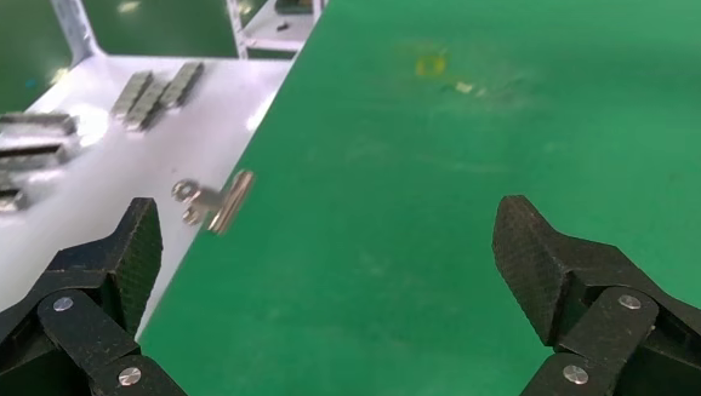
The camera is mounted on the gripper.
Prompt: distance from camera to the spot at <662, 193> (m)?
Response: 0.435m

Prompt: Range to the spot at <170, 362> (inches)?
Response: 13.5in

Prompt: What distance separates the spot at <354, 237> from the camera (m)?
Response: 0.413m

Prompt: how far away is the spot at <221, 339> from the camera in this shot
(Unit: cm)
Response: 35.4cm

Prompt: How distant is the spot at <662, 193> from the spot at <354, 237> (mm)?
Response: 240mm

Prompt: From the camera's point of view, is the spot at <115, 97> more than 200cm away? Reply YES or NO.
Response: NO

